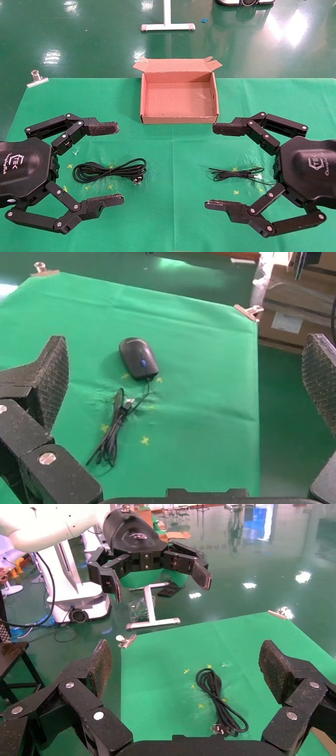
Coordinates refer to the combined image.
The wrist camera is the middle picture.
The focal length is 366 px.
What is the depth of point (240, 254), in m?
3.295
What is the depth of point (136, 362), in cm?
69.2
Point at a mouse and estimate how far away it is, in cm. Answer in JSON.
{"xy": [140, 357], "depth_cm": 69.8}
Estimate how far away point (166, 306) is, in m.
0.916
